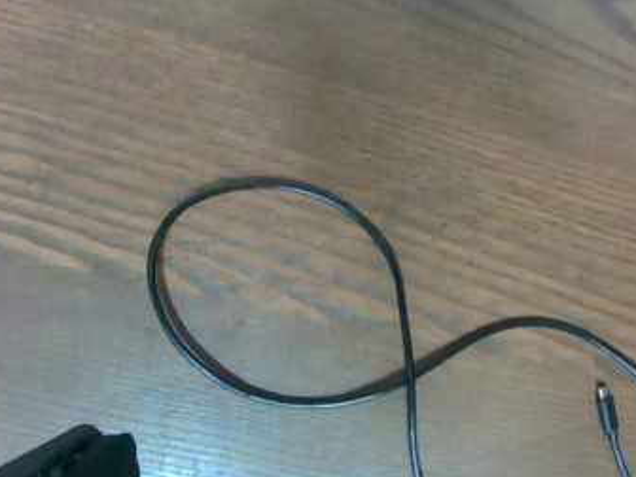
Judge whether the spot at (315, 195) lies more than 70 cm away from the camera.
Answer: nope
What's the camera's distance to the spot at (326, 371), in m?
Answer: 0.357 m
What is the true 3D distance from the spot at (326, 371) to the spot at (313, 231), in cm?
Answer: 8.2 cm
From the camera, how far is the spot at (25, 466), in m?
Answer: 0.080 m
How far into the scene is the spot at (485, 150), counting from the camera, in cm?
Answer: 37.8 cm
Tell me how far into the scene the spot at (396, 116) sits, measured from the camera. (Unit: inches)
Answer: 14.9 in
